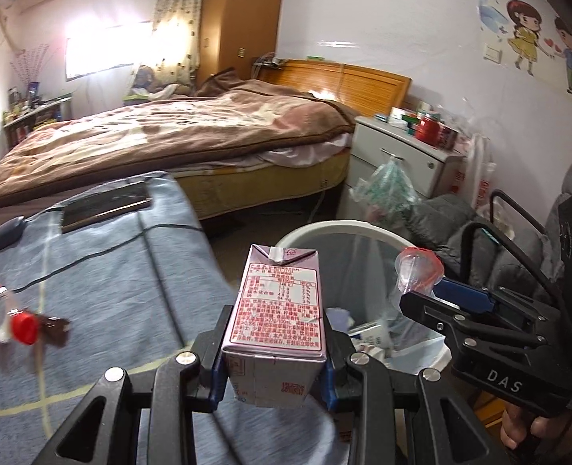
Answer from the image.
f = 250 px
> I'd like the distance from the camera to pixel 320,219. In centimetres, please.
From the viewpoint of this photo, pixel 320,219 is 121.7 cm away.
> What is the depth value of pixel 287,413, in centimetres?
The distance between the lens and pixel 287,413 is 14.3 cm.
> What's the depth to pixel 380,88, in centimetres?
From where the picture was taken, pixel 380,88 is about 109.2 cm away.
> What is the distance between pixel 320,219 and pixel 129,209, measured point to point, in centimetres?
Pixel 129,209 lies at a distance from pixel 320,219 of about 99.4 cm.
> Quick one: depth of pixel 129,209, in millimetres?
From the lens, pixel 129,209 is about 306 mm away.
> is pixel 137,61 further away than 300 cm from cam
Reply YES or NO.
NO
